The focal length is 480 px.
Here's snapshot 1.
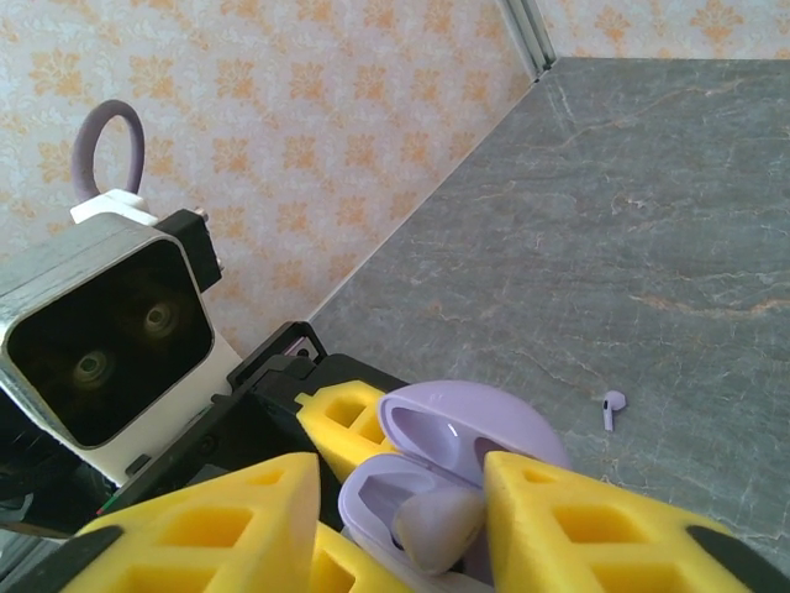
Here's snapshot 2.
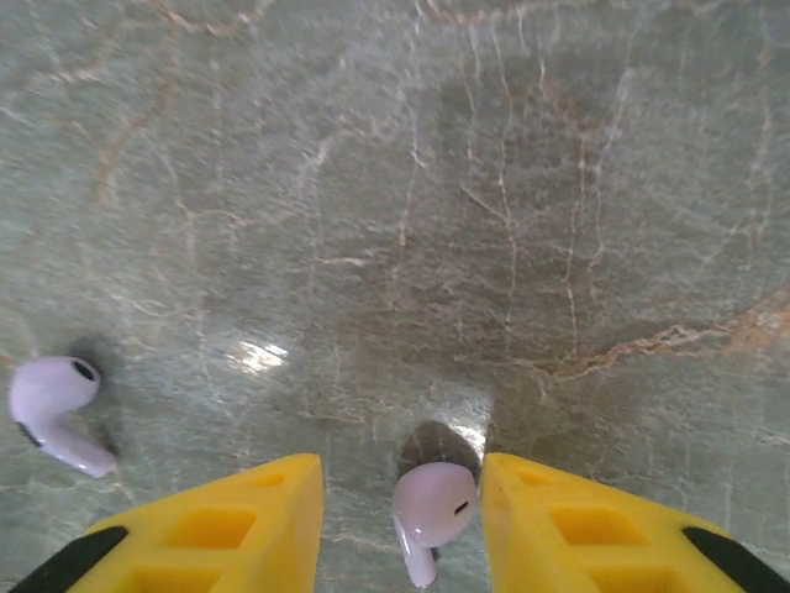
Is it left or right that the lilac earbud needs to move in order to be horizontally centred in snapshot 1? left
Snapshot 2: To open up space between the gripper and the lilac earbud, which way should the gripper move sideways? right
